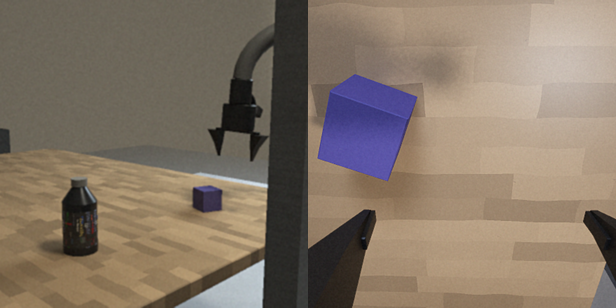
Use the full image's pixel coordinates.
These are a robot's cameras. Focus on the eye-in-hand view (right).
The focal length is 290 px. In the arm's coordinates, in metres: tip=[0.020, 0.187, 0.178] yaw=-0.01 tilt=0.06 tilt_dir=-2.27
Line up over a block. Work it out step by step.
Block: at (365, 126)
Going straight down, the gripper lands at: (466, 110)
Gap right in the picture ~ -0.070 m
Gap up in the picture ~ 0.005 m (measured parallel to the ground, though from here the point appears below the landing spot)
Picture right, in the arm's axes = (cos(yaw), sin(yaw)) = (cos(-0.01), sin(-0.01)) = (1.000, -0.010)
Picture up, in the arm's axes = (-sin(yaw), cos(yaw)) = (0.010, 1.000)
Move = gap right * picture right + gap up * picture up = -0.070 * (1.000, -0.010) + 0.005 * (0.010, 1.000) = (-0.070, 0.006) m
New position = tip + move = (0.020, 0.187) + (-0.070, 0.006) = (-0.050, 0.193) m
Length of the move = sqrt((-0.070)**2 + 0.006**2) = 0.070 m
Lined up before the move (within 0.02 m)? 0.070 >= 0.02, so no
